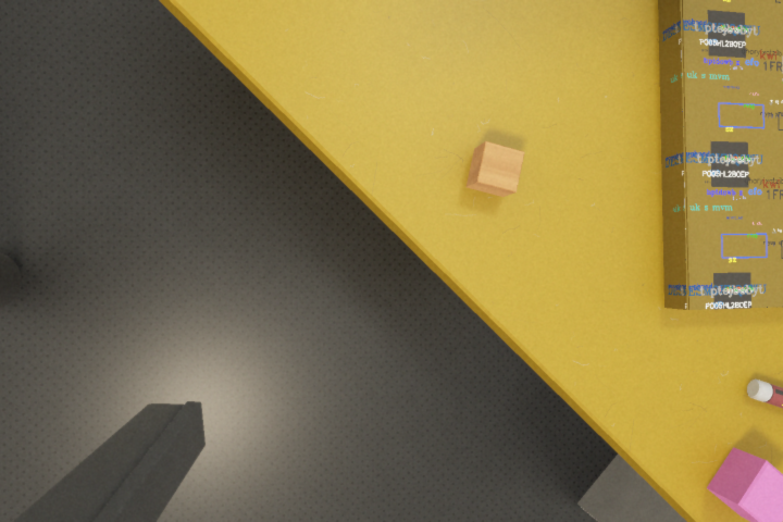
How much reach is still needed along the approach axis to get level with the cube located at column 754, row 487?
approximately 0.246 m

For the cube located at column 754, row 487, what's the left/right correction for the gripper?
0.172 m right

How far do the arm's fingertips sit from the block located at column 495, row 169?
approximately 0.274 m

